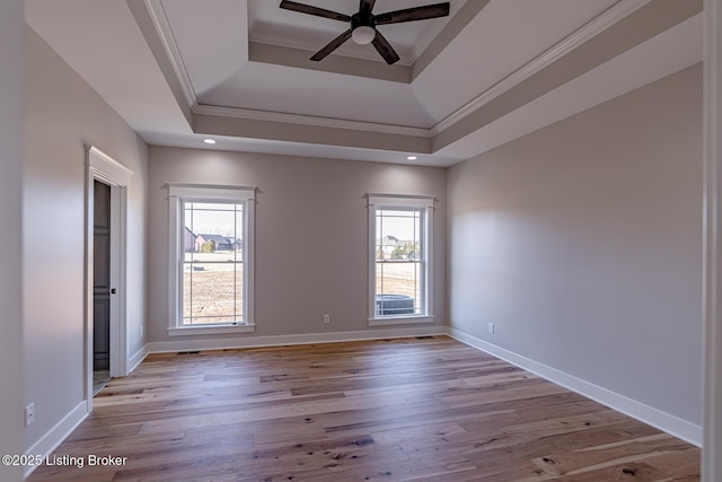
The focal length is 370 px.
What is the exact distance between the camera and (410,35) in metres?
3.68

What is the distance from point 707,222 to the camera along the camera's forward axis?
535 millimetres

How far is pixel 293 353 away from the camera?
15.3 ft

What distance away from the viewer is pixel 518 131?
408cm

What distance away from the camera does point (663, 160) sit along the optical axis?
2.84 metres

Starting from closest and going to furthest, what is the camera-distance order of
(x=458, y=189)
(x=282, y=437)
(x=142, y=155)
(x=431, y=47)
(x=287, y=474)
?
(x=287, y=474), (x=282, y=437), (x=431, y=47), (x=142, y=155), (x=458, y=189)

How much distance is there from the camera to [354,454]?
2449 mm

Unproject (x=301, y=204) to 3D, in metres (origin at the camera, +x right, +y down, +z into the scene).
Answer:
(-0.84, -0.51, 5.17)

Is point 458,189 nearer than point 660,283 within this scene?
No

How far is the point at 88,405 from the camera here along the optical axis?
2.99 metres

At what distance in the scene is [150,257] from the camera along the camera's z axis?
4.65 m

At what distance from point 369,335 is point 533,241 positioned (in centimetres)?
265

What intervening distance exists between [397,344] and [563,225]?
266 centimetres

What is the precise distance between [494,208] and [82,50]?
4.36 metres

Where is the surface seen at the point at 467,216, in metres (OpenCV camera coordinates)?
(1.55, -0.36, 5.32)

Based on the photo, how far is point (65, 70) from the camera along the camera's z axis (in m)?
2.62

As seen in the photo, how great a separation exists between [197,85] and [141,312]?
273 cm

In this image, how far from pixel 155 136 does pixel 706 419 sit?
4.99m

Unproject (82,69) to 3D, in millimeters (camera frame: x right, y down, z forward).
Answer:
(-2081, -1283, 2738)

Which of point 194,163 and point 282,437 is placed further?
point 194,163

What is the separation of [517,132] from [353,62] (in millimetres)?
1976

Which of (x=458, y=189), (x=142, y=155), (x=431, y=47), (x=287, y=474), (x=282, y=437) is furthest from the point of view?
(x=458, y=189)

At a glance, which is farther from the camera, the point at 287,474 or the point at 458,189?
the point at 458,189
